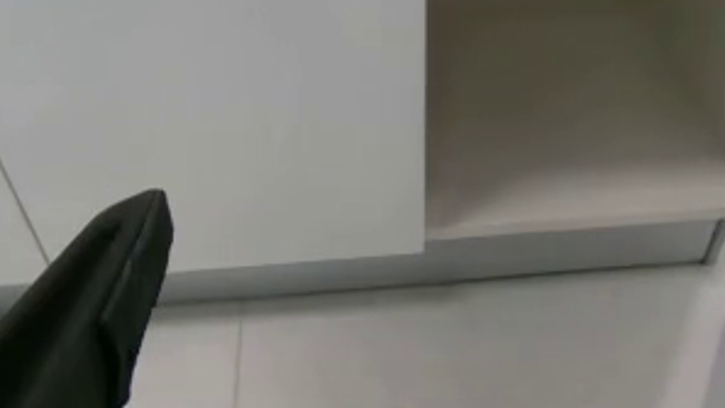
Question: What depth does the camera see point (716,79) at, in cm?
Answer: 91.1

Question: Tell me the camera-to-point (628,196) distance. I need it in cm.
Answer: 87.0

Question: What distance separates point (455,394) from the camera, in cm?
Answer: 82.6

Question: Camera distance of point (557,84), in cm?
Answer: 99.4

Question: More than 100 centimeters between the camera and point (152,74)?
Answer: no

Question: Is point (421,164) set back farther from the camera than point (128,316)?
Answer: yes

